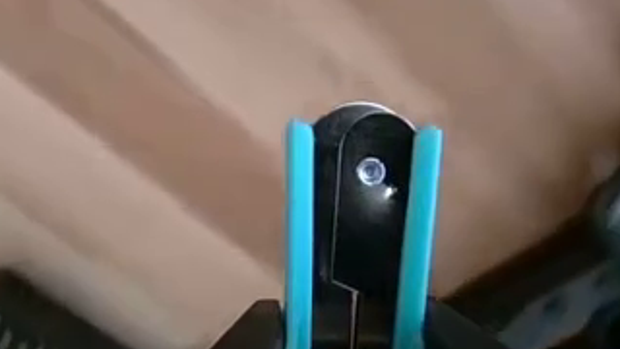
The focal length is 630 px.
Q1. Distance of the surface at (45, 126) from the lens (millimeters)? Tell me briefly.
A1. 242 mm.

Q2. The surface at (117, 324) is how far from the stapler remover located at (355, 284) (millimeters)? Tell me briefly.
A2. Around 235 mm, point to point.

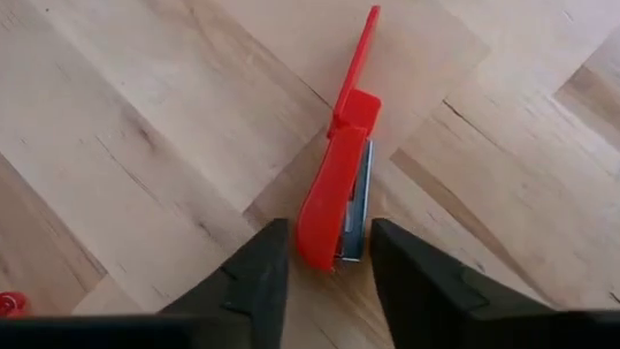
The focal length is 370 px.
Q3. Distance of the red stapler located at (335, 186) from the lens (millimeters)? Tell me briefly.
A3. 105 mm.

Q4. The red stapler located at (335, 186) is how far from the surface at (439, 177) (millimeters)? Tell me briefly.
A4. Around 43 mm, point to point.

